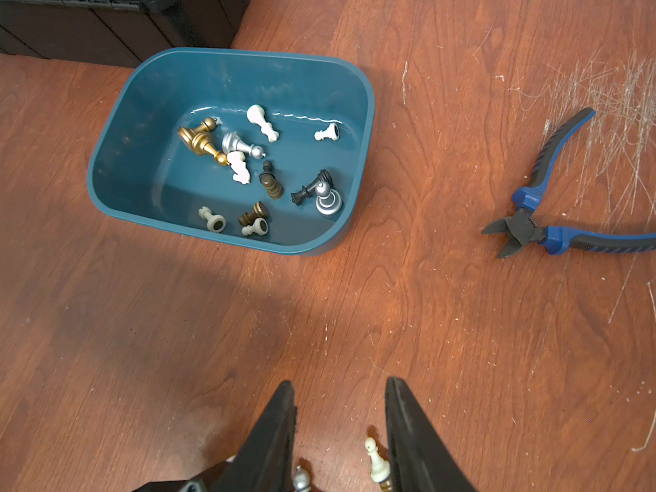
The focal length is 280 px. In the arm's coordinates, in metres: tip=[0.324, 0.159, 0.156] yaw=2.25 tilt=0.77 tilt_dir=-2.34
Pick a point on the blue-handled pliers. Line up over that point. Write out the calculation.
Blue-handled pliers: at (555, 237)
Going straight down, the gripper lands at: (367, 358)
Gap right in the picture: about 0.149 m
Gap up in the picture: about 0.086 m
Picture right, in the arm's axes = (cos(yaw), sin(yaw)) = (cos(2.25), sin(2.25)) = (-0.628, 0.778)
Picture up, in the arm's axes = (-sin(yaw), cos(yaw)) = (-0.778, -0.628)
Move = gap right * picture right + gap up * picture up = 0.149 * (-0.628, 0.778) + 0.086 * (-0.778, -0.628) = (-0.160, 0.062) m
Goal = tip + move = (0.324, 0.159) + (-0.160, 0.062) = (0.164, 0.221) m
Length of the move = sqrt((-0.160)^2 + 0.062^2) = 0.172 m
Lined up before the move (within 0.02 m)? 0.172 >= 0.02, so no
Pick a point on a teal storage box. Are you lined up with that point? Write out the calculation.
Teal storage box: at (150, 182)
Going straight down, the gripper lands at: (367, 358)
Gap right in the picture: about -0.229 m
Gap up in the picture: about 0.163 m
Picture right, in the arm's axes = (cos(yaw), sin(yaw)) = (cos(2.25), sin(2.25)) = (-0.628, 0.778)
Picture up, in the arm's axes = (-sin(yaw), cos(yaw)) = (-0.778, -0.628)
Move = gap right * picture right + gap up * picture up = -0.229 * (-0.628, 0.778) + 0.163 * (-0.778, -0.628) = (0.017, -0.281) m
Goal = tip + move = (0.324, 0.159) + (0.017, -0.281) = (0.341, -0.122) m
Length of the move = sqrt(0.017^2 + (-0.281)^2) = 0.282 m
Lined up (within 0.02 m)? 0.282 >= 0.02, so no
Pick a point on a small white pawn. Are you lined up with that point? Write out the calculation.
Small white pawn: at (256, 114)
Going straight down, the gripper lands at: (367, 358)
Gap right in the picture: about -0.111 m
Gap up in the picture: about 0.225 m
Picture right, in the arm's axes = (cos(yaw), sin(yaw)) = (cos(2.25), sin(2.25)) = (-0.628, 0.778)
Picture up, in the arm's axes = (-sin(yaw), cos(yaw)) = (-0.778, -0.628)
Move = gap right * picture right + gap up * picture up = -0.111 * (-0.628, 0.778) + 0.225 * (-0.778, -0.628) = (-0.105, -0.228) m
Goal = tip + move = (0.324, 0.159) + (-0.105, -0.228) = (0.219, -0.069) m
Length of the move = sqrt((-0.105)^2 + (-0.228)^2) = 0.251 m
Lined up (within 0.02 m)? 0.251 >= 0.02, so no
